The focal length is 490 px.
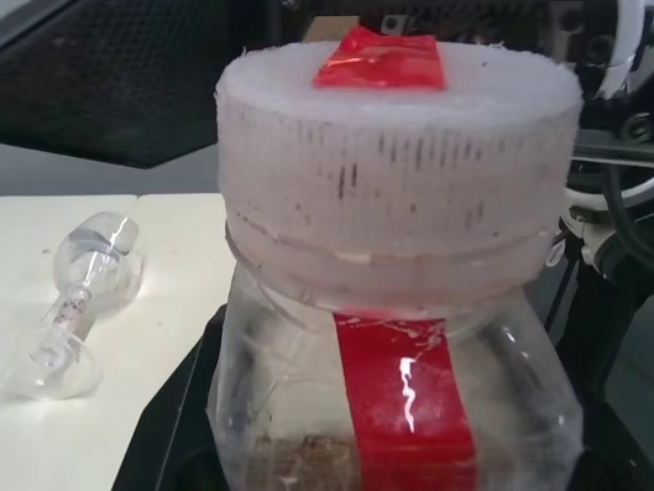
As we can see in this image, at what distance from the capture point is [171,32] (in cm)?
8.1

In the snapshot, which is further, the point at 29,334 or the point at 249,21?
the point at 29,334

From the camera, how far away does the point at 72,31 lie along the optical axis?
0.227ft

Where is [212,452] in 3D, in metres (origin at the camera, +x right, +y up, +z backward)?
(-0.014, -0.026, -0.061)

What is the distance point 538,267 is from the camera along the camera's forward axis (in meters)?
0.07

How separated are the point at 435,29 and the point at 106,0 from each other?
6.2 cm

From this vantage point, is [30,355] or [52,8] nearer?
[52,8]

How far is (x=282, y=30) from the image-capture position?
10.2cm

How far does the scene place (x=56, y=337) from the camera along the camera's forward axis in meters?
0.35

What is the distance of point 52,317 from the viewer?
0.39m

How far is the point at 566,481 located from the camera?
6.2 cm

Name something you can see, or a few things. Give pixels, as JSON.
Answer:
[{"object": "wine glass", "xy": [79, 307]}]

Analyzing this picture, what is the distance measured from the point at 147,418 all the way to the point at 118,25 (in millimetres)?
57

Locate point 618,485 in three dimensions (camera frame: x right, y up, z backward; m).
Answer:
(0.037, -0.030, -0.060)

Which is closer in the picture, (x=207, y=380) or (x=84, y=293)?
(x=207, y=380)

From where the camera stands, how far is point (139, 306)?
425 mm

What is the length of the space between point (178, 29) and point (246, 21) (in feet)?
0.06

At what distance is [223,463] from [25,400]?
0.35m
